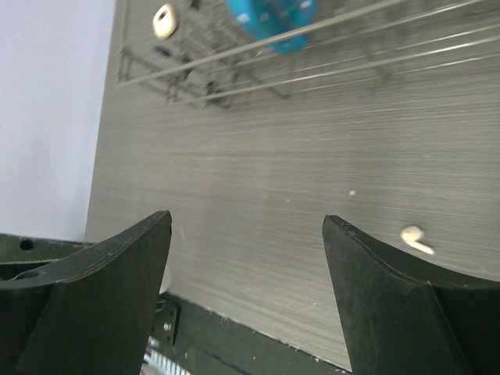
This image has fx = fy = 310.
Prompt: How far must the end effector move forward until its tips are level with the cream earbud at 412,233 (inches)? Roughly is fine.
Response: 3 in

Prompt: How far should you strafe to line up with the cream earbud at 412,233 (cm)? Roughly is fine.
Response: Right by 16 cm

